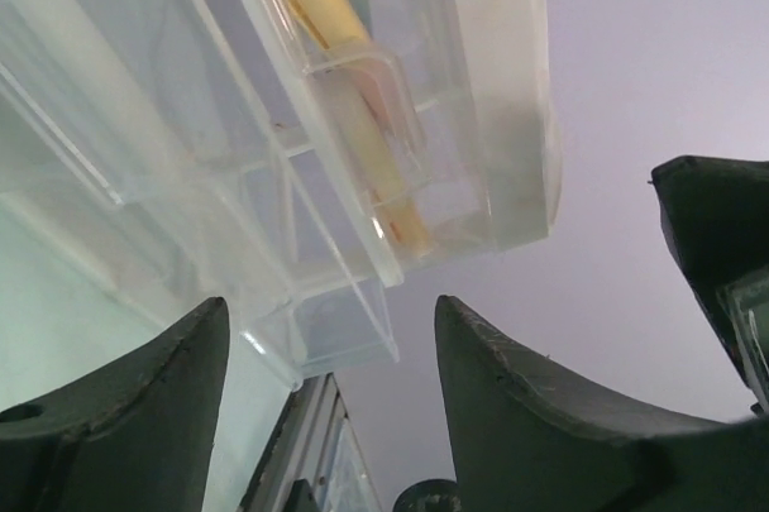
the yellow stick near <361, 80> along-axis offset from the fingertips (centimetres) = 11.0
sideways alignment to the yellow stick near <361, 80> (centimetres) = 1.0 to the right
